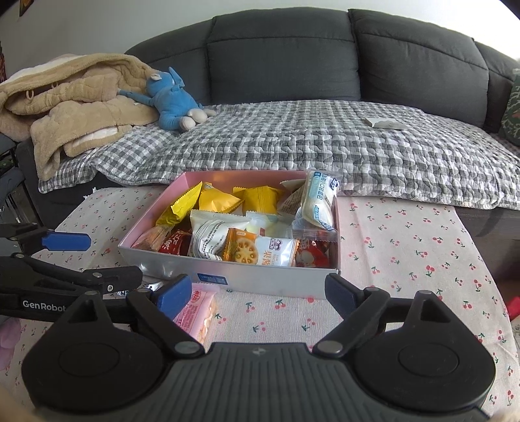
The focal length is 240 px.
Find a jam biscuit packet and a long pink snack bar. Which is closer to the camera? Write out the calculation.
Jam biscuit packet: pixel (244, 246), depth ~ 23.7 cm
Long pink snack bar: pixel (195, 315), depth ~ 19.5 cm
Comparison: 19.5 < 23.7
Closer to the camera: long pink snack bar
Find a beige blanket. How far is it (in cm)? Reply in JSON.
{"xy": [65, 103], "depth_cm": 58.2}
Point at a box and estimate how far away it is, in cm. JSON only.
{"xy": [295, 281], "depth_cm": 21.7}
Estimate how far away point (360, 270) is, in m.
0.25
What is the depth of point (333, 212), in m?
0.27
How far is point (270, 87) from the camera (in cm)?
74.7
